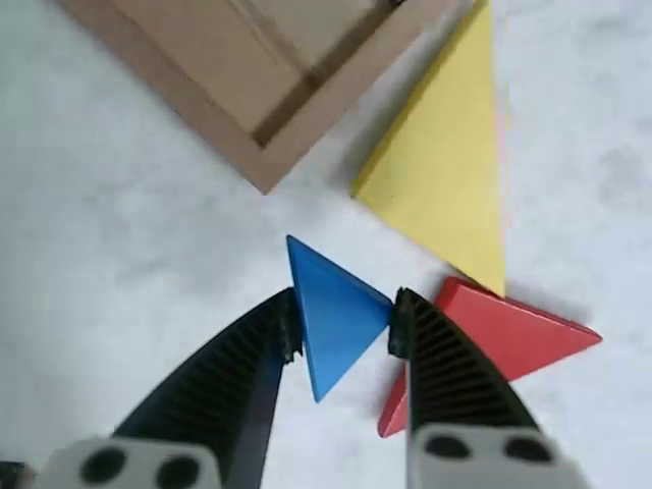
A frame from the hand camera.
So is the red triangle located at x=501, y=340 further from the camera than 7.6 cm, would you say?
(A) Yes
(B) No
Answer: (A)
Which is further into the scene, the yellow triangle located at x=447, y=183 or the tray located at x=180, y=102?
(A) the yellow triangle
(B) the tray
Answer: (A)
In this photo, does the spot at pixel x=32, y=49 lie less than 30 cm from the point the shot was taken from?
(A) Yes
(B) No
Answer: (A)
